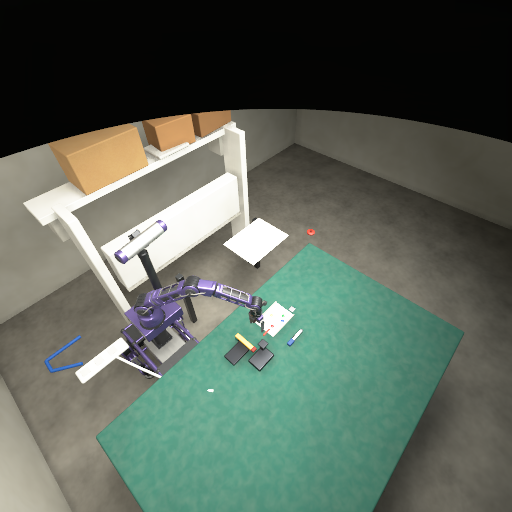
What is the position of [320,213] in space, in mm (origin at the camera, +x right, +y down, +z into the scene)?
(834, -549, 3951)

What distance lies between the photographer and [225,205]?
2656 mm

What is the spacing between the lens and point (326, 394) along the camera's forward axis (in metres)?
1.757

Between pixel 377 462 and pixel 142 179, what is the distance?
3.191 meters

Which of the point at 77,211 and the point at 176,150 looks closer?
the point at 176,150

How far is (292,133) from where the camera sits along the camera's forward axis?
5.009 meters

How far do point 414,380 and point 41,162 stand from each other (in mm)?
3194

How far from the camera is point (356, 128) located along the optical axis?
428.5 centimetres

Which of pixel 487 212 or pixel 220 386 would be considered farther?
pixel 487 212

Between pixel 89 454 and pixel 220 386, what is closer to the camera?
pixel 220 386

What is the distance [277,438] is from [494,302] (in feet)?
8.758

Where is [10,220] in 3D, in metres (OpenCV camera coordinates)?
(-2.075, -0.300, 2.583)

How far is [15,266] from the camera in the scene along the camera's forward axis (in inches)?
110.22

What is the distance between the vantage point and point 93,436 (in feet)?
7.543

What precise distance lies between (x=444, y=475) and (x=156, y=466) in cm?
192.4

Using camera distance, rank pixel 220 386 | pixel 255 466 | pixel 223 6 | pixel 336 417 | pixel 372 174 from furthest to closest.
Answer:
pixel 372 174, pixel 220 386, pixel 336 417, pixel 255 466, pixel 223 6

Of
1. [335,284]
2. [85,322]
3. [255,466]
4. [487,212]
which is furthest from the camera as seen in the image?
[487,212]

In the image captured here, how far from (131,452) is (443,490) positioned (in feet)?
6.634

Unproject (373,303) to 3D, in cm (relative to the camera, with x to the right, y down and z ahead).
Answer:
(83.0, 33.5, 215.9)

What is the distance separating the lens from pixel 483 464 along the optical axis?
212.7cm

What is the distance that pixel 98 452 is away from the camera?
7.313ft

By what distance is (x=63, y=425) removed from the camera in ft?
7.724

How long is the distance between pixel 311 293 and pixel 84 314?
7.417ft
